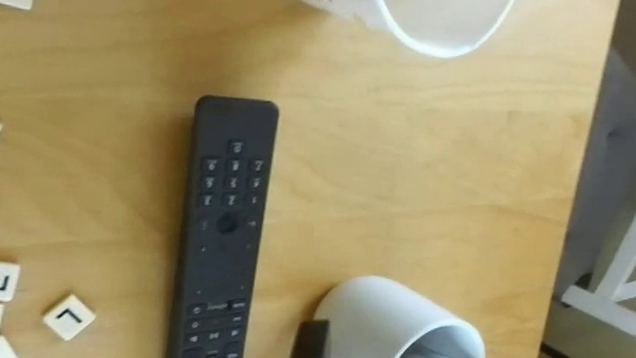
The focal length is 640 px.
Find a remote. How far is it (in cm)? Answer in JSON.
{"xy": [222, 245], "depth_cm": 35.8}
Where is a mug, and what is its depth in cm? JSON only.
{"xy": [368, 325], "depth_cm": 39.5}
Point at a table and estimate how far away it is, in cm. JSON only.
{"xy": [381, 172], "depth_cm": 43.1}
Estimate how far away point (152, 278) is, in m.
0.37
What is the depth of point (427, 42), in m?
0.28
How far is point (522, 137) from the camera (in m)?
0.50
